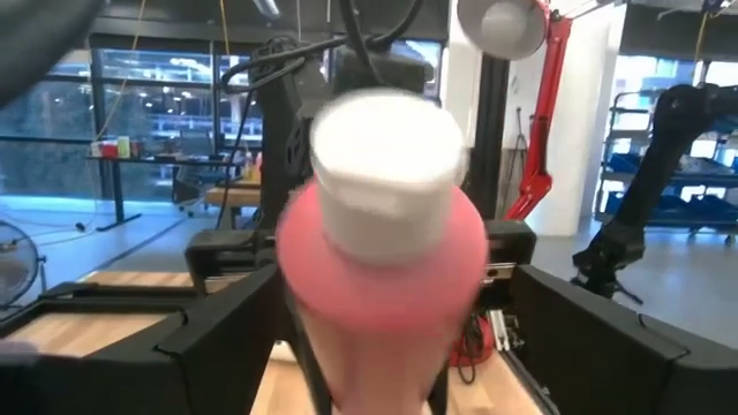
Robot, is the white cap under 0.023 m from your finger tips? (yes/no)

no

